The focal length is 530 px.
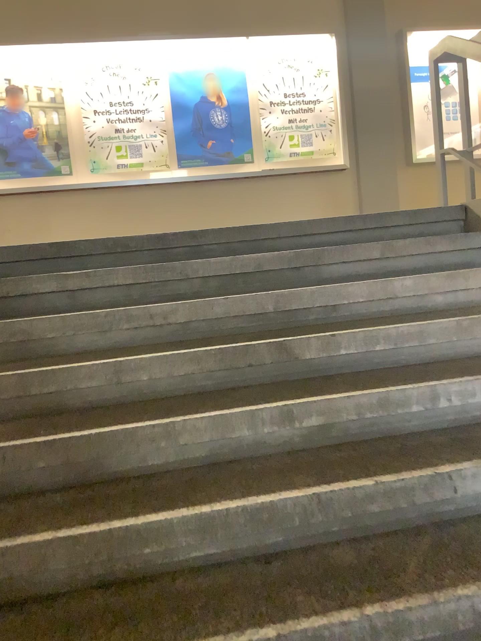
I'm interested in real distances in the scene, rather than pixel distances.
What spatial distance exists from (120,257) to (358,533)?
1.74 metres

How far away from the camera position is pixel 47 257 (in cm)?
261

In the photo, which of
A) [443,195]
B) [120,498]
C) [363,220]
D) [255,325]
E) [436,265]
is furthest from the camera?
[443,195]

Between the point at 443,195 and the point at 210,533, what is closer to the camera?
the point at 210,533

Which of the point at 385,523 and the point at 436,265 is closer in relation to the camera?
the point at 385,523

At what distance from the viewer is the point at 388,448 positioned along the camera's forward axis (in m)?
1.65

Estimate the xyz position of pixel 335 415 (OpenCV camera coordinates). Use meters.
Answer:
(0.31, 0.33, 1.72)

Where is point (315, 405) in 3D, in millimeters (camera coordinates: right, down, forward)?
(244, 295, 1708)

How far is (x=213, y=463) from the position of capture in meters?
1.65

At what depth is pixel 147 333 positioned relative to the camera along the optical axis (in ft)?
7.02

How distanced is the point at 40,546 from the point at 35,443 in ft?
1.13

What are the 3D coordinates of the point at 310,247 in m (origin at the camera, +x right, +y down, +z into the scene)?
(0.36, -0.33, 2.66)

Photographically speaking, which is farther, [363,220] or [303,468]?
[363,220]

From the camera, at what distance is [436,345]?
80.6 inches

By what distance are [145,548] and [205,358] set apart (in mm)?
730

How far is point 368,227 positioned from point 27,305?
1713 mm

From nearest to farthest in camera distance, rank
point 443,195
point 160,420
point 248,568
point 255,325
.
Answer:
point 248,568, point 160,420, point 255,325, point 443,195

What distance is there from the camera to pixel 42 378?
72.7 inches

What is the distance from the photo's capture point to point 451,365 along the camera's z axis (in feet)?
6.41

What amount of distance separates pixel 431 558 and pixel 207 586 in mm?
555

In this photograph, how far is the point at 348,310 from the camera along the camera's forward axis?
2.26 meters

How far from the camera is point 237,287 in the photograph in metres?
2.41

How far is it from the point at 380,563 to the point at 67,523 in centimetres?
79
